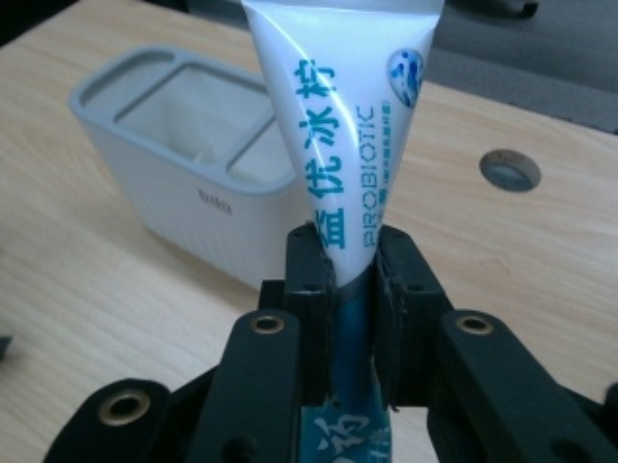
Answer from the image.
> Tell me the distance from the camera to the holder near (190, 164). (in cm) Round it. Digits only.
20
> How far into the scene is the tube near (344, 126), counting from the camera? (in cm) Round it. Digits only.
8
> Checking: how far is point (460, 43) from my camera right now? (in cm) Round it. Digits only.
149
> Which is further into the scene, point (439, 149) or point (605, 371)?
point (439, 149)
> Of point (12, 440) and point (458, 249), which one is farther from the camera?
point (458, 249)
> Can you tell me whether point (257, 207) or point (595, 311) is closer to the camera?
point (257, 207)
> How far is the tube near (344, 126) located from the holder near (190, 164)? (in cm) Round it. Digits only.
14
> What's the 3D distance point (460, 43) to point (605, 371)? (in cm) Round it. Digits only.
149
